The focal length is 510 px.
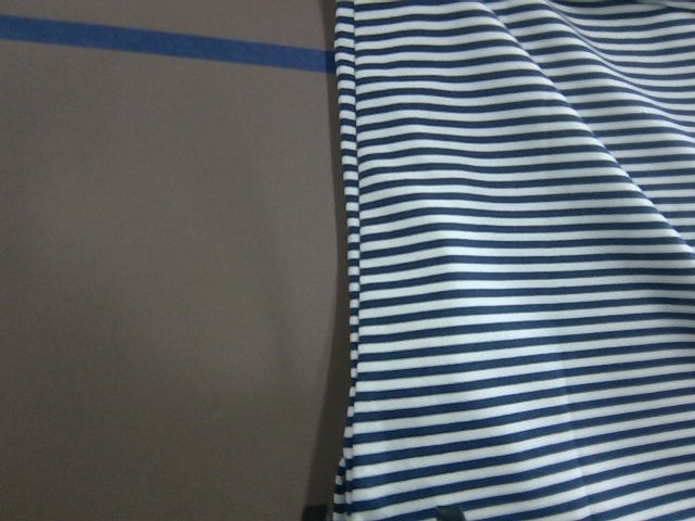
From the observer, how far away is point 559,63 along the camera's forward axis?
0.227 metres

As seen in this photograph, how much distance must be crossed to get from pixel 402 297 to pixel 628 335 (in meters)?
0.095

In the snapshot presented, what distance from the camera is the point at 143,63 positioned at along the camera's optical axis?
0.632 ft

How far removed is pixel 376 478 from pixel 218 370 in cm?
6.5

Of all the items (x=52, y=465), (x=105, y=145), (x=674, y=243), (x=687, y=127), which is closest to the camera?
(x=52, y=465)

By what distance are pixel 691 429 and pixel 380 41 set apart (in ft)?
0.662

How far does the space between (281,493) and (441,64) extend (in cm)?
18.1

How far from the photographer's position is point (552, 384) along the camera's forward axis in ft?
0.632

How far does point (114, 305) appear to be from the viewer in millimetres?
173

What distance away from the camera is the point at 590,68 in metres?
0.225

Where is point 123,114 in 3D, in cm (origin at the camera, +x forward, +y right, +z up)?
(18.7, -8.3, 5.5)

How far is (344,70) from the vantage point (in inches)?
8.11

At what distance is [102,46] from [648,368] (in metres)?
0.247

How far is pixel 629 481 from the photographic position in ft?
0.623

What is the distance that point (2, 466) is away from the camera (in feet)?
0.510

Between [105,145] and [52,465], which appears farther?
[105,145]

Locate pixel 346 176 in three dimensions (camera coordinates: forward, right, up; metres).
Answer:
(0.196, 0.000, 0.034)

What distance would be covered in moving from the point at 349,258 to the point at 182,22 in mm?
115

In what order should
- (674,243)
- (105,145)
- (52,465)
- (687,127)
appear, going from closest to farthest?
(52,465), (105,145), (674,243), (687,127)

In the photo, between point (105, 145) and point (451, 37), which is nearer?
point (105, 145)

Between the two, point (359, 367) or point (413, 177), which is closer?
point (359, 367)

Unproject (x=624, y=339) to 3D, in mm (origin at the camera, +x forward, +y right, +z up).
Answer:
(202, 111, -30)

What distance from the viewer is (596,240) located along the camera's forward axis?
210mm
